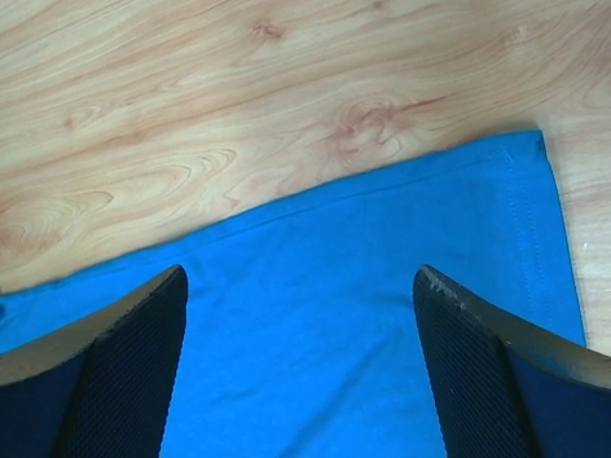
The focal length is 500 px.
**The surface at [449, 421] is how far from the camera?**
The surface at [449, 421] sits about 11.6 centimeters away.

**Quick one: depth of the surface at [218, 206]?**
28.7 centimeters or so.

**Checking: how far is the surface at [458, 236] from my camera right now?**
Estimated at 24.0 centimeters.

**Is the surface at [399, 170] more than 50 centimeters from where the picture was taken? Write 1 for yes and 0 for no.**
0

